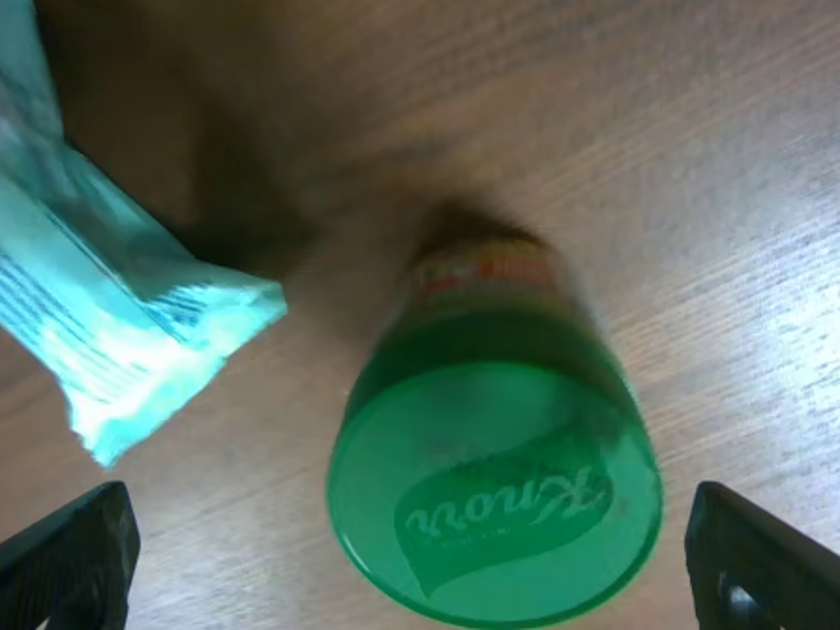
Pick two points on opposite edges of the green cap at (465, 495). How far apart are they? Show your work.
Physical size ≈ 6.4 cm
Opposite edges: (329, 495), (660, 495)
Apparent size = 660 − 329 = 331 px
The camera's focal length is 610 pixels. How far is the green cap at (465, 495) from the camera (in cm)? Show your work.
Depth = focal length × physical size ÷ apparent size = 610 × 6.4 ÷ 331 = 11.8 cm
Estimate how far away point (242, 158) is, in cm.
18.5
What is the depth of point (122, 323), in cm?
16.6
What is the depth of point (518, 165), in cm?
17.7
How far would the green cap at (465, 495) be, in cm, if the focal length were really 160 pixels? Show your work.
Depth = focal length × physical size ÷ apparent size = 160 × 6.4 ÷ 331 = 3.1 cm
